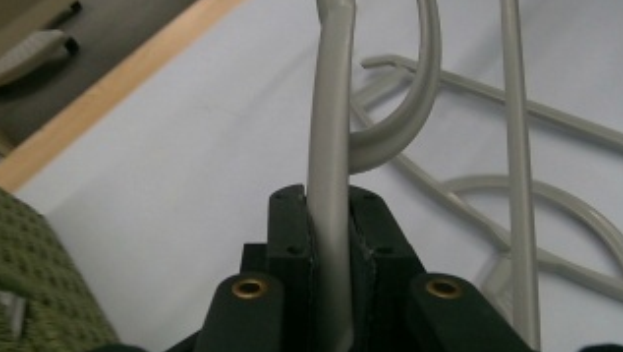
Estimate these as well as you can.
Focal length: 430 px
the spot at (242, 303) z distance from camera: 68 mm
Euclidean distance the spot at (612, 276) to the spot at (244, 73): 313 mm
distance from camera to the spot at (244, 22): 448 mm
dist the spot at (244, 22) to the spot at (242, 303): 426 mm
farther from viewpoint the spot at (553, 93) vs the spot at (244, 73): the spot at (244, 73)
